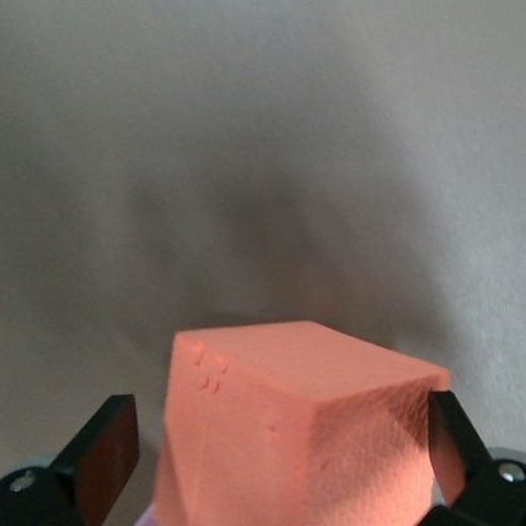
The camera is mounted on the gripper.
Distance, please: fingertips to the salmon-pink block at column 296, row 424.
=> 4.9 cm.
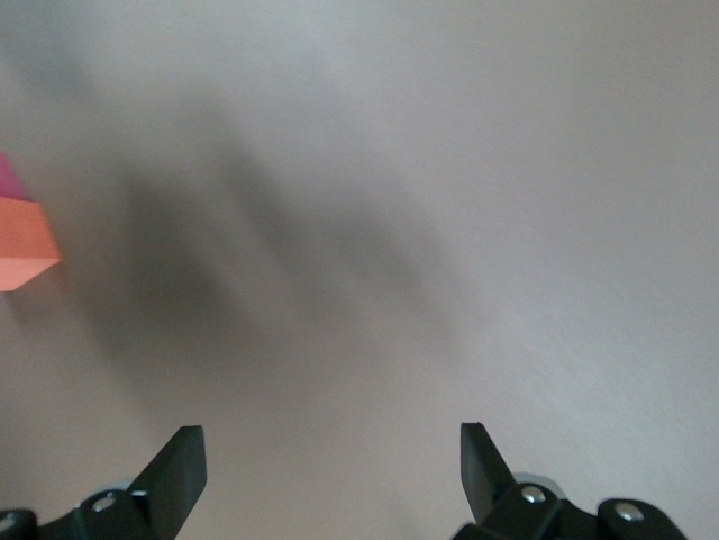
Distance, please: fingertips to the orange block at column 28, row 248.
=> 35.9 cm.
